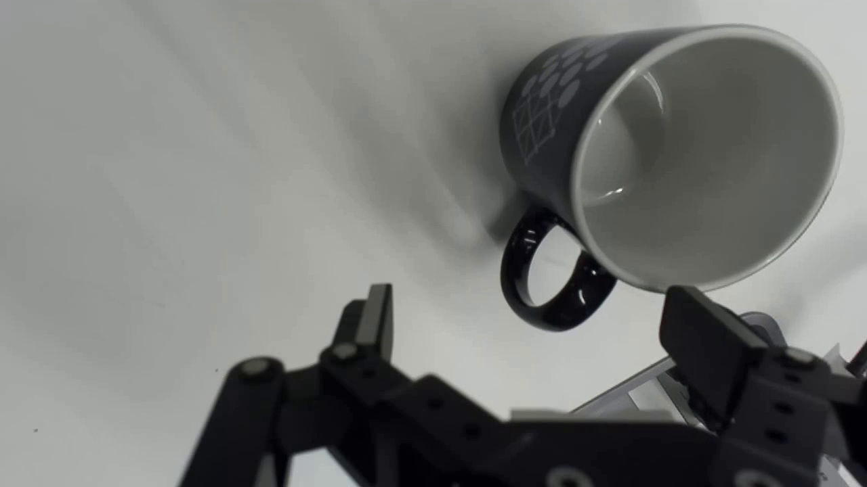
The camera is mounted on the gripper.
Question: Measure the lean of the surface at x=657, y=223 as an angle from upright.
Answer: 5°

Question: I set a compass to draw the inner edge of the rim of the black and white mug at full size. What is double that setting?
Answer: 9 centimetres

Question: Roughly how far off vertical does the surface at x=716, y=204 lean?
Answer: 11°

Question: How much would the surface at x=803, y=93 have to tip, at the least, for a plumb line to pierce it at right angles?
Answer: 72°

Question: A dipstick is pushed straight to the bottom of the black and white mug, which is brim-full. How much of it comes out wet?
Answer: 9 centimetres

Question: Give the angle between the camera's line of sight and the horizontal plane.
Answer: 69°

